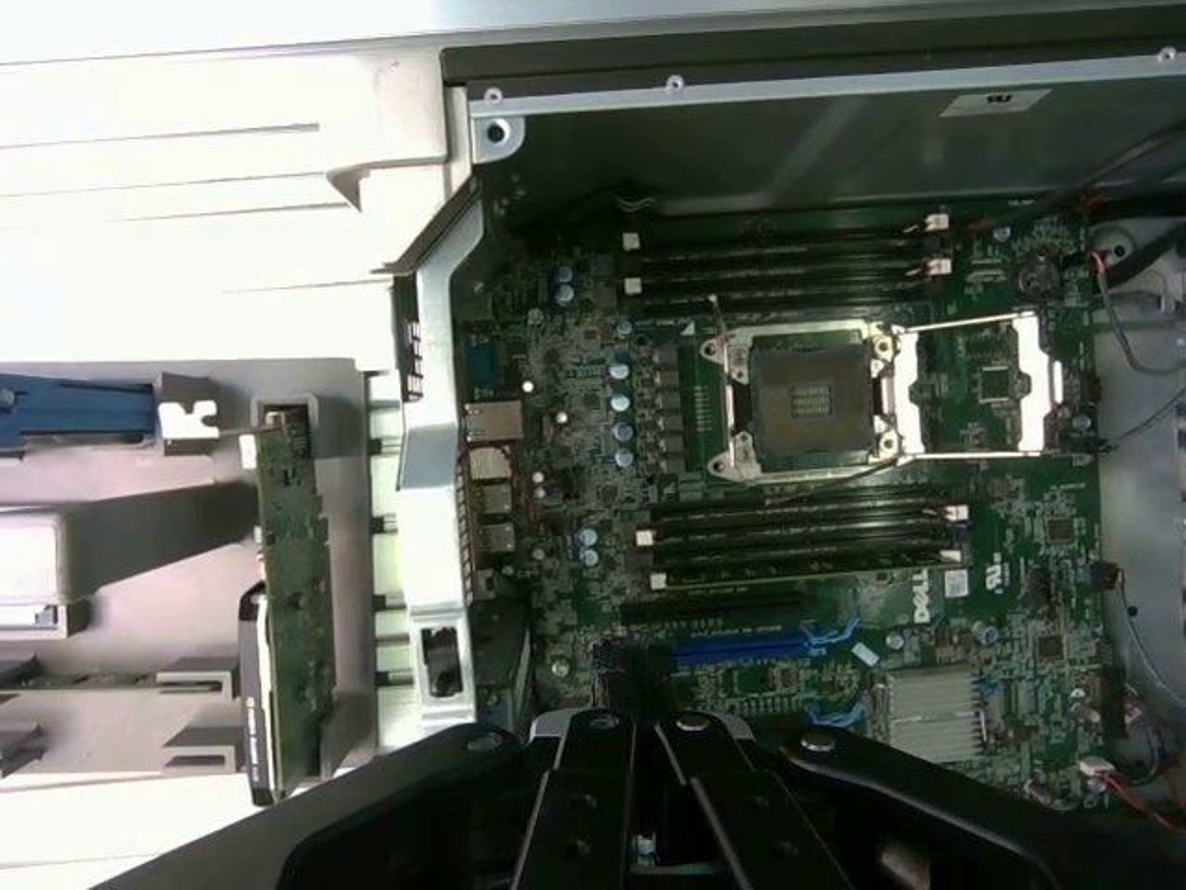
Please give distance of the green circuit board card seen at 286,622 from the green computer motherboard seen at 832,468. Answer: About 25.6 cm.
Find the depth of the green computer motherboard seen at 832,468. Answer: About 35.2 cm.
